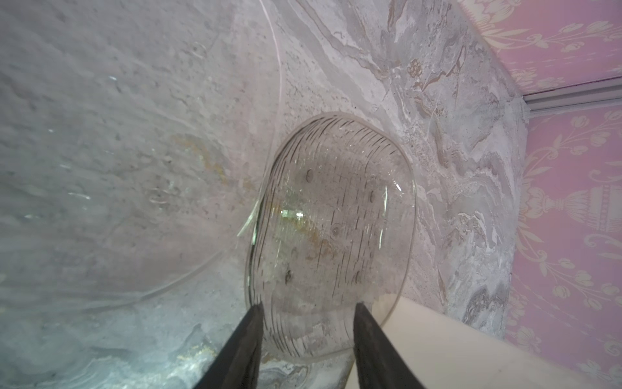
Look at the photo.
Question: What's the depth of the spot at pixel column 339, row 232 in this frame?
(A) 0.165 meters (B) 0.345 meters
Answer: A

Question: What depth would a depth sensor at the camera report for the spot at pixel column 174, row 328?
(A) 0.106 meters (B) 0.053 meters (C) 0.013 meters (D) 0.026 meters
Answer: A

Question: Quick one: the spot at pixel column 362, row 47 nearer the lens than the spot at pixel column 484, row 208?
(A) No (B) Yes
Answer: B

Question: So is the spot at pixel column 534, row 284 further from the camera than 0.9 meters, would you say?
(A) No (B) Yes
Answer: A

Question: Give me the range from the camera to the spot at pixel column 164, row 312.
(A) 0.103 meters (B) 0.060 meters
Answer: A

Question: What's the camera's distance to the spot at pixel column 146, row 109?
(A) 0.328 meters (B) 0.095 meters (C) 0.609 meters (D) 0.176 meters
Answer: B

